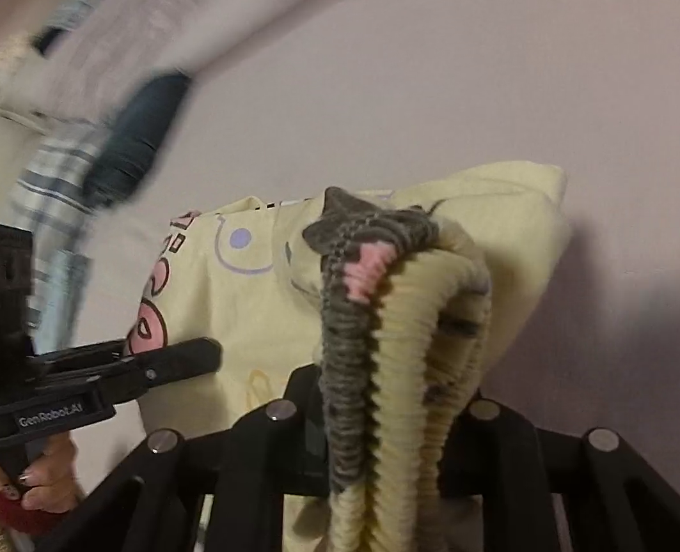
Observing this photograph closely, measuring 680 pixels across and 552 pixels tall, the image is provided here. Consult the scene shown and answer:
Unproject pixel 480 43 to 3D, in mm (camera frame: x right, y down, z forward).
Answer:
(97, -164, 230)

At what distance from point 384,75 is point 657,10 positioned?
0.216 m

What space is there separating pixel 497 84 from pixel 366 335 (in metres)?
0.213

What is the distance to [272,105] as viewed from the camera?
385mm

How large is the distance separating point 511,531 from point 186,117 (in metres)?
0.654

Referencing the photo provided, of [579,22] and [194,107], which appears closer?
[579,22]

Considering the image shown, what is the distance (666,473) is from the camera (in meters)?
0.092

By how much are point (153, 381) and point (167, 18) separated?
1.013 meters

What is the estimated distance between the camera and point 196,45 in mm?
548

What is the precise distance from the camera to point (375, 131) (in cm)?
26.1

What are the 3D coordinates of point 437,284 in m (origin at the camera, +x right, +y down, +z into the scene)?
(0.017, 0.002, 0.065)

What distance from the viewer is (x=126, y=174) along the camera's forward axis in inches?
20.96

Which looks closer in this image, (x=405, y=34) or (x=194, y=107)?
(x=405, y=34)

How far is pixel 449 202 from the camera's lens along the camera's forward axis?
113 mm

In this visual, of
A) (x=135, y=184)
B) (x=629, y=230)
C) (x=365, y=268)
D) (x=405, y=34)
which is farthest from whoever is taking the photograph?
(x=135, y=184)

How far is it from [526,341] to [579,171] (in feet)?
0.279

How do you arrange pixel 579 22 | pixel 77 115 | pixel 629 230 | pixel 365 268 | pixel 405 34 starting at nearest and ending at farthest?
1. pixel 365 268
2. pixel 629 230
3. pixel 579 22
4. pixel 405 34
5. pixel 77 115

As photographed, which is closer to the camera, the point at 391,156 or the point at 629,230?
the point at 629,230

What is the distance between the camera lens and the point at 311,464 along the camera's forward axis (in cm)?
7.4

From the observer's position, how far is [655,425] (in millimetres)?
102

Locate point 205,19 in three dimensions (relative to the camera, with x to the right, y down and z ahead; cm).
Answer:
(-24.1, -41.9, 52.9)

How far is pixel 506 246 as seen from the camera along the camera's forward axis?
9.9cm

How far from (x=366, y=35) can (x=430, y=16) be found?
0.240 ft
